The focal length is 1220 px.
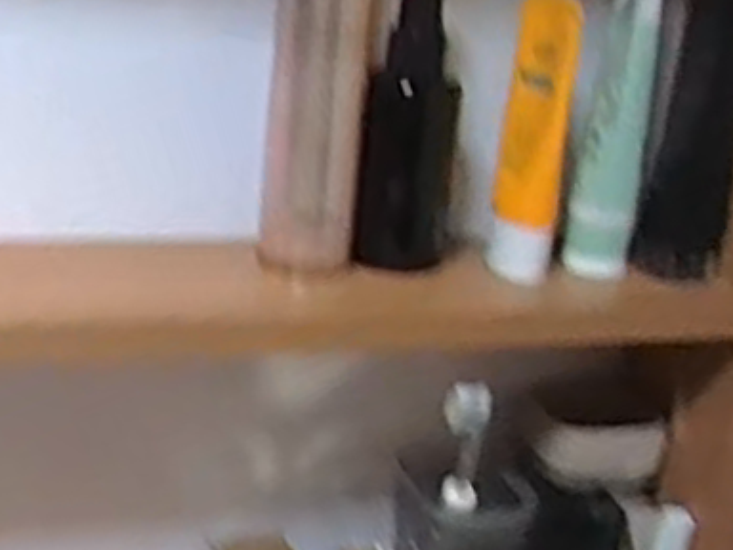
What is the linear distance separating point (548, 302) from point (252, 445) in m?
0.173

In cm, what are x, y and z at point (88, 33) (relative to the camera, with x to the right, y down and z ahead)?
(-12.3, -10.7, 54.2)

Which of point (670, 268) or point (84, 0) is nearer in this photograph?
point (84, 0)

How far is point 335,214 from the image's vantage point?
0.531 metres

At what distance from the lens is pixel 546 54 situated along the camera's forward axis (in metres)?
0.544

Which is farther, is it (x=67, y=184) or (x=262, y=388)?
(x=262, y=388)

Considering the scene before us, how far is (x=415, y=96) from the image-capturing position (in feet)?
1.771

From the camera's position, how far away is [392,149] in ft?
1.789

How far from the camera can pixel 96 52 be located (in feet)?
1.788

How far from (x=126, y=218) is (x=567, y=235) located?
0.209 metres

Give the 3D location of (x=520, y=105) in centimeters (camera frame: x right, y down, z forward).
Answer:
(7.1, -7.8, 56.4)

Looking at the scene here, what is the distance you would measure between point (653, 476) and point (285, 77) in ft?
0.957

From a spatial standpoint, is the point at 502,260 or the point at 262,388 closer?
the point at 502,260

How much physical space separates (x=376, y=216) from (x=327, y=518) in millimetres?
194

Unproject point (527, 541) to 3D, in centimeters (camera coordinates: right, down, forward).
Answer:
(8.0, 13.2, 60.6)

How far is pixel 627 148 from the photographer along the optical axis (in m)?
0.565

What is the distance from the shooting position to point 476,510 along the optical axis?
22.87 inches

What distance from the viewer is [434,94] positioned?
0.541m

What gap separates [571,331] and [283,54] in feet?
0.626

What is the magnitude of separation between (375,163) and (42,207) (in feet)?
0.516

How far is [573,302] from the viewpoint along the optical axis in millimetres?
586
